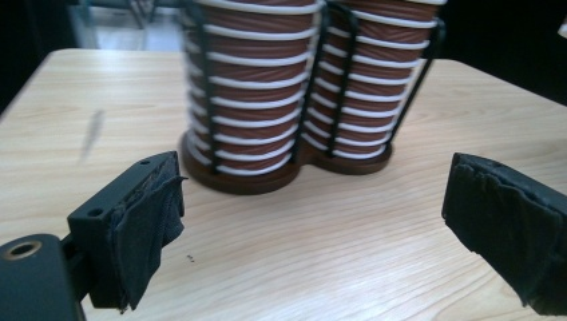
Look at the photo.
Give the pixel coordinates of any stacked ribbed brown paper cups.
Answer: (x=248, y=86)
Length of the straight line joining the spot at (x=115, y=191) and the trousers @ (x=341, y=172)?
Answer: I'd need a view that shows the trousers, and this one doesn't.
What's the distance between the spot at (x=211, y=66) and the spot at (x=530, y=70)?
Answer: 144.5 centimetres
